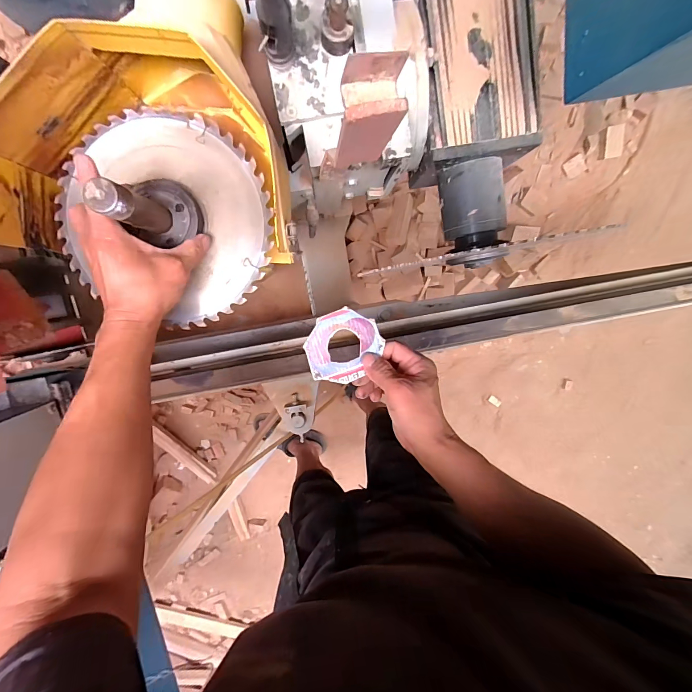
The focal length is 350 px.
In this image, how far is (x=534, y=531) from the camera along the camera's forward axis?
1.094 feet

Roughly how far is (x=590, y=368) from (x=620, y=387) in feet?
0.516

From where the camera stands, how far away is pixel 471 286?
1183 mm

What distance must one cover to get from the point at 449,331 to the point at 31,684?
52.2 cm

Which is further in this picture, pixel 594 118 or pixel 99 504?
pixel 594 118

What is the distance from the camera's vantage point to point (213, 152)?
0.402 metres

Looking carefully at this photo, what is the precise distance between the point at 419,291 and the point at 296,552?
81.5 cm

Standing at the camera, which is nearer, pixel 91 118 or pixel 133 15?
pixel 133 15

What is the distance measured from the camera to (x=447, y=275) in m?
1.112

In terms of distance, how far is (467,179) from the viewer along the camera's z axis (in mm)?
448

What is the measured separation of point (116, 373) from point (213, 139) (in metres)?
0.277

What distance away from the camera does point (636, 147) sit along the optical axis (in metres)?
1.087

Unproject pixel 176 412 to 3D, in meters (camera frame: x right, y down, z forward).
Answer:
(-0.624, 0.244, 1.304)

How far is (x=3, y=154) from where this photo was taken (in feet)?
1.129

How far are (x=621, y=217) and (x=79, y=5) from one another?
4.498ft

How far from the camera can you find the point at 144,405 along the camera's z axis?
0.335 m

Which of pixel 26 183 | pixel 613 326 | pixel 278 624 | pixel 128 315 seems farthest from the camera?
pixel 613 326

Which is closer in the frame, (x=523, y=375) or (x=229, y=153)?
(x=229, y=153)

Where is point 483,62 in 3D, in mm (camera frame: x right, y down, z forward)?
(156, -322, 401)

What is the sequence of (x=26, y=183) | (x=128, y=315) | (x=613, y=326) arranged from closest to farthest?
(x=128, y=315) < (x=26, y=183) < (x=613, y=326)

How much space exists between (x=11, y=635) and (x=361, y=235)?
3.441 ft

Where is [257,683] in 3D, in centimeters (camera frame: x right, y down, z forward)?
(-6.0, 23.0, 24.1)

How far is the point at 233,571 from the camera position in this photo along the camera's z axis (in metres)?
1.432
